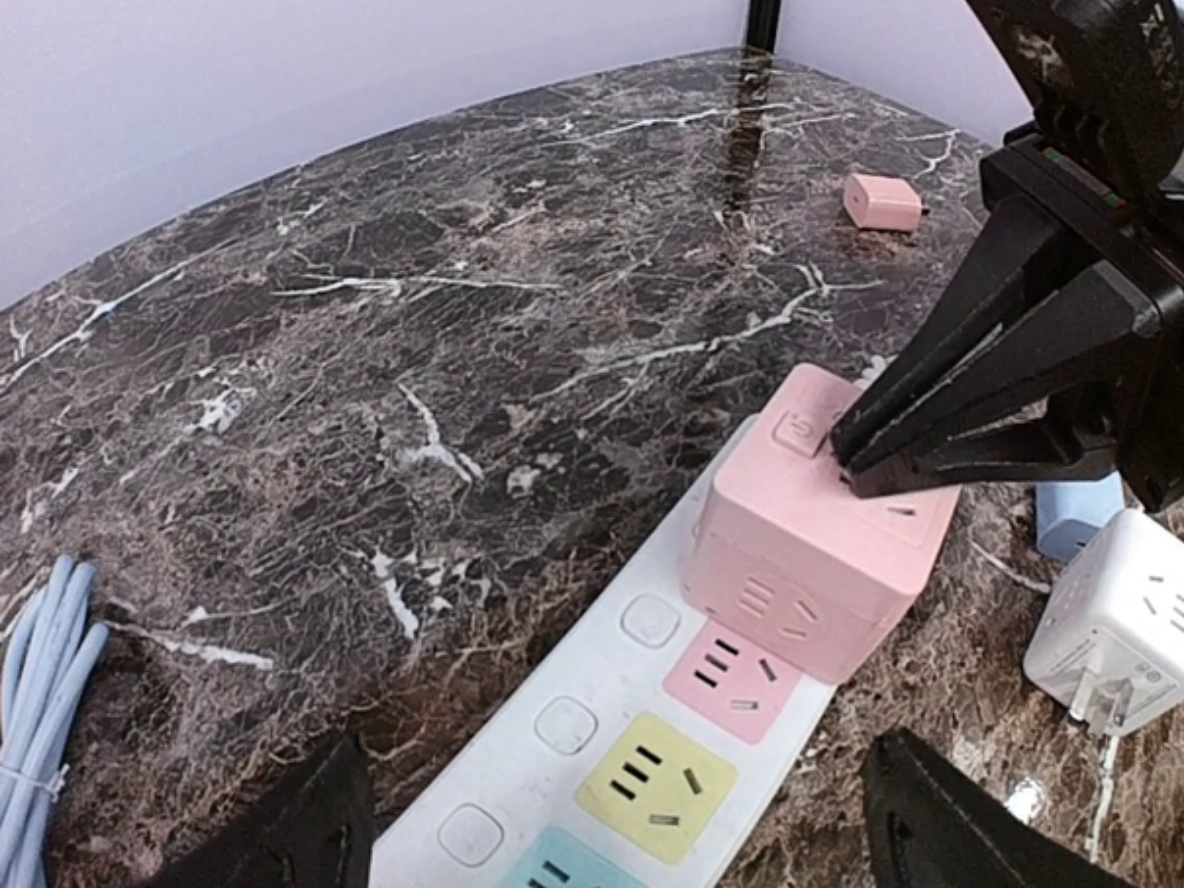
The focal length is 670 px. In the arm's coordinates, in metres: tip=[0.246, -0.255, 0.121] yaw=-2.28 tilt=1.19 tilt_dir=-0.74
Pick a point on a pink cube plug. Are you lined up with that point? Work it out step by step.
Pink cube plug: at (820, 536)
Where the gripper would land if lowered vertically: (606, 848)
Offset right in the image: about 0.049 m
Offset up in the image: about 0.061 m
Image right, in the arm's axes = (cos(yaw), sin(yaw)) = (cos(-2.28), sin(-2.28)) = (-0.651, -0.759)
Image up, in the arm's axes = (-sin(yaw), cos(yaw)) = (0.759, -0.651)
Move = offset right * image right + offset up * image up = 0.049 * (-0.651, -0.759) + 0.061 * (0.759, -0.651) = (0.014, -0.077) m
Goal = tip + move = (0.246, -0.255) + (0.014, -0.077) = (0.260, -0.332) m
Distance to move = sqrt(0.014^2 + (-0.077)^2) = 0.078 m
Lined up (within 0.02 m)? 0.078 >= 0.02, so no
